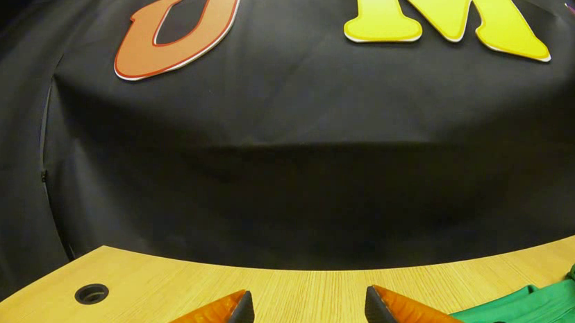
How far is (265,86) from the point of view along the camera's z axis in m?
0.315

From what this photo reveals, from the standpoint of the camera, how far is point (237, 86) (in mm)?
321

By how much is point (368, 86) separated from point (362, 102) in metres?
0.029

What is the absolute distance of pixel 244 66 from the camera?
12.57 inches

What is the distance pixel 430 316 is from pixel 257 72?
0.365 metres

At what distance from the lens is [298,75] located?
0.306m

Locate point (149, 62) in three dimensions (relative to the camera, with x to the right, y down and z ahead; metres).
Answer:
(-0.280, -0.239, 0.347)

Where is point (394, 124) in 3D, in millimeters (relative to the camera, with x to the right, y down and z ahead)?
(148, -64, 285)

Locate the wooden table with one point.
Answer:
(294,292)

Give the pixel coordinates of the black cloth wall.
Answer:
(308,170)

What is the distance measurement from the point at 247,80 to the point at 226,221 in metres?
0.251

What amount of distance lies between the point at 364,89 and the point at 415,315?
0.999 feet

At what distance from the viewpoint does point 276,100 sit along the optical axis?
1.023 ft

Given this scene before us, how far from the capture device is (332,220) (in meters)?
0.310

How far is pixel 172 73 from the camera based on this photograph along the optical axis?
0.341 meters

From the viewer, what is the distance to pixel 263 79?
1.032 ft
